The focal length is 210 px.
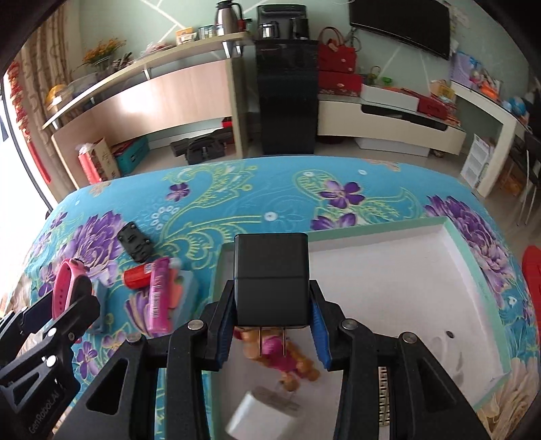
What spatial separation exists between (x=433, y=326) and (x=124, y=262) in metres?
0.374

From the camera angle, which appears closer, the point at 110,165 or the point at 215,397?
the point at 215,397

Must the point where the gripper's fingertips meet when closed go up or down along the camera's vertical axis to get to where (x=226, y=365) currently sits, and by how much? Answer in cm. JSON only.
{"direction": "down", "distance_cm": 7.7}

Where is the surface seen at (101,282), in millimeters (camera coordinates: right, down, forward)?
(-208, 62, 189)

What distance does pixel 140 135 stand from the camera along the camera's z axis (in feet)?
3.942

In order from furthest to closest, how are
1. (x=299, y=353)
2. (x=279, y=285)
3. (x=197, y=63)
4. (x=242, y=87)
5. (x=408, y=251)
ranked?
(x=197, y=63)
(x=242, y=87)
(x=408, y=251)
(x=299, y=353)
(x=279, y=285)

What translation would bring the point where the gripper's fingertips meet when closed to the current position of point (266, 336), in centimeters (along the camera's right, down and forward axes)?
(-0.3, 3.7, 0.5)

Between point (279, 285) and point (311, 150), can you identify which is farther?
point (311, 150)

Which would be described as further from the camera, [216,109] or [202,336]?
[216,109]

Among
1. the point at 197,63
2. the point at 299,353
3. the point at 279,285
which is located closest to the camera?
the point at 279,285

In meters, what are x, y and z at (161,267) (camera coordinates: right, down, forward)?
(-0.111, 0.036, 0.191)

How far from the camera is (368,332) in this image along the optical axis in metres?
0.069

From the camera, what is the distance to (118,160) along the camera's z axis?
115.3 centimetres

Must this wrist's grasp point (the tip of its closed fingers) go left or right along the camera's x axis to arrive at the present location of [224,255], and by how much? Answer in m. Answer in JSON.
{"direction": "left", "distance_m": 0.047}

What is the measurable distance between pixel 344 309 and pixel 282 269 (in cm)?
10.8

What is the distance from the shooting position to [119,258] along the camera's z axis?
0.754 ft

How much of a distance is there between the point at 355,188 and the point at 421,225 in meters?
0.112

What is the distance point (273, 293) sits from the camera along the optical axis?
0.329ft

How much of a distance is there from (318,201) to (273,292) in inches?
7.61

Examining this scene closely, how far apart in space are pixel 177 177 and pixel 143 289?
0.206 metres

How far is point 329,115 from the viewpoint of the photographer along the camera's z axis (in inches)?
40.64

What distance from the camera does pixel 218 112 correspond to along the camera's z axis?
1154 millimetres

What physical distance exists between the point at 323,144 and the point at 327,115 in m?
0.264

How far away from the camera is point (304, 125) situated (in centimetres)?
107.3

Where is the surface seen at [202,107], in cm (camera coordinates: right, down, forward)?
(-43.5, -80.9, 110.9)

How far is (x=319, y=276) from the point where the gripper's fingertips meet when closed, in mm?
87

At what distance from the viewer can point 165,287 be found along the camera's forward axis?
0.588ft
